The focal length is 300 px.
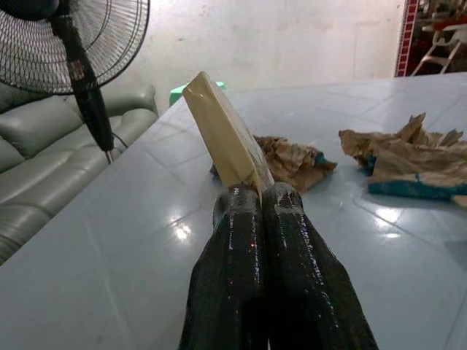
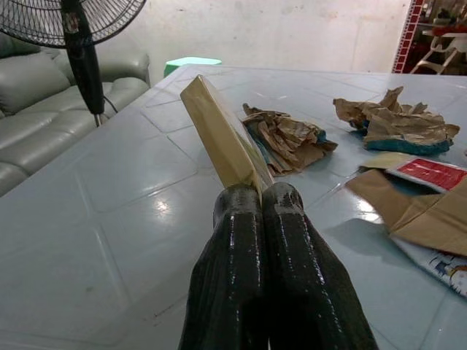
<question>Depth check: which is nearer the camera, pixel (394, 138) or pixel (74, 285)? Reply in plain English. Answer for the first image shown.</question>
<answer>Pixel (74, 285) is closer to the camera.</answer>
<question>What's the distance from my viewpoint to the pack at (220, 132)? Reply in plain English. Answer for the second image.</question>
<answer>Looks like 0.134 m.</answer>
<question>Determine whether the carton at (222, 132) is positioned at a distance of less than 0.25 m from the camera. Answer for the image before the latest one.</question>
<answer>Yes</answer>
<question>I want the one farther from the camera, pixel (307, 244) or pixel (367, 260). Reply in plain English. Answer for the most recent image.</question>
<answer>It would be pixel (367, 260).</answer>
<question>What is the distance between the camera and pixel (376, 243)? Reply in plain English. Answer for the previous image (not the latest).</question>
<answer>Depth: 0.241 m.</answer>
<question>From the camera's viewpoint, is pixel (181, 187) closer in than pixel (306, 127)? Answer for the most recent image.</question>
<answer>Yes</answer>
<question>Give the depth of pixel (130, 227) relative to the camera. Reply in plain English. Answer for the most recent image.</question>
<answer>0.230 m from the camera.</answer>
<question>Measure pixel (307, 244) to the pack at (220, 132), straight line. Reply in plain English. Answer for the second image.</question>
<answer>That's roughly 0.079 m.</answer>
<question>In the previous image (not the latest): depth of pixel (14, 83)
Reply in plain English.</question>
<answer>About 0.621 m.</answer>
